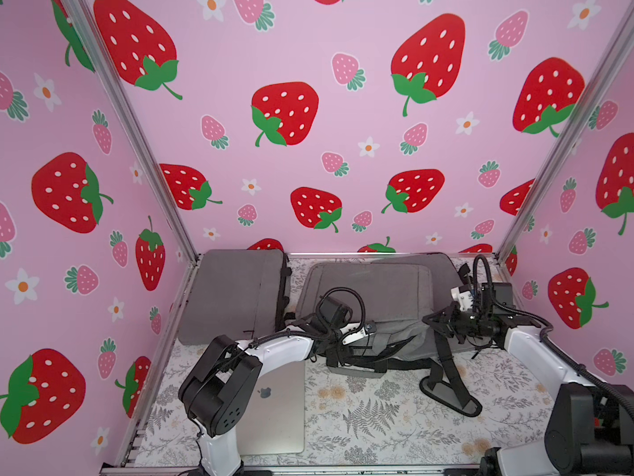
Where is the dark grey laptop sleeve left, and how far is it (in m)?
(227, 283), 1.201 m
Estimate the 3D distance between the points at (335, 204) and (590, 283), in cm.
76.2
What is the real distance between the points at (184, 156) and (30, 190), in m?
0.441
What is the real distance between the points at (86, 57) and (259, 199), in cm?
52.4
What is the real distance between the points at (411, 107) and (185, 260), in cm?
93.6
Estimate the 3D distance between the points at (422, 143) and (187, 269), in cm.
94.6
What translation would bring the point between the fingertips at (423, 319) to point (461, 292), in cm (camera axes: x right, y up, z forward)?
8.9, 7.1, -3.0
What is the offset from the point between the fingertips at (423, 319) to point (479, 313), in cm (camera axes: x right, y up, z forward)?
10.1, 2.3, -10.8
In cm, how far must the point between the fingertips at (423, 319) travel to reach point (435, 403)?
23.2
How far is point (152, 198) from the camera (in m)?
1.025
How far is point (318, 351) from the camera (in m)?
0.701
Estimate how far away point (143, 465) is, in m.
0.793
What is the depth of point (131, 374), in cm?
90.6
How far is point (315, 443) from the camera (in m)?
0.821
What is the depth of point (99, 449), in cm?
77.6
